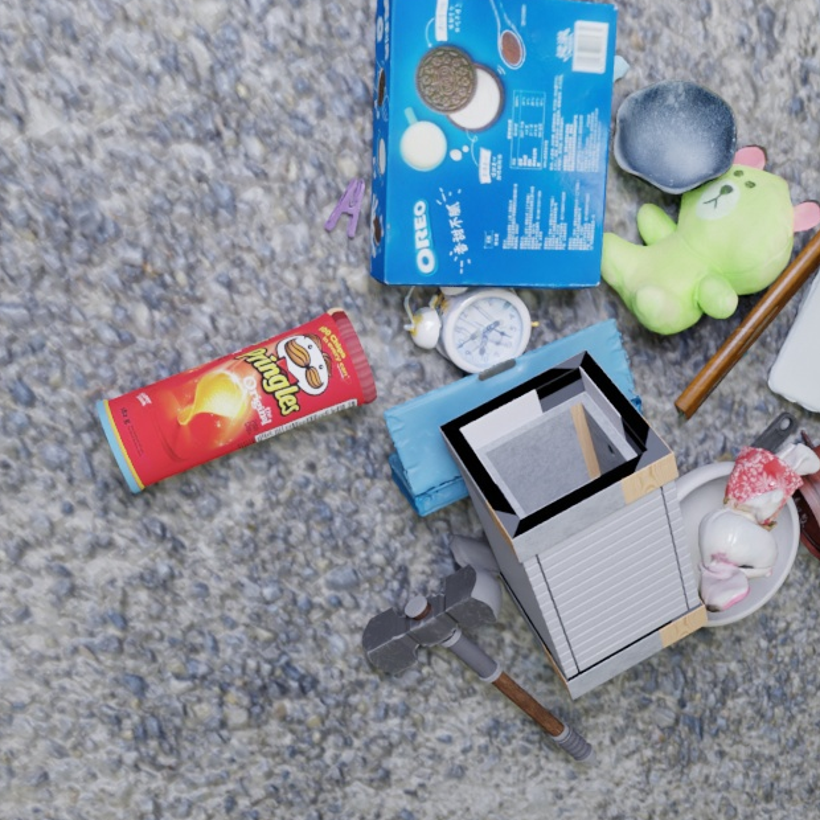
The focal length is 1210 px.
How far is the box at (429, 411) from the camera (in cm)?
110.7
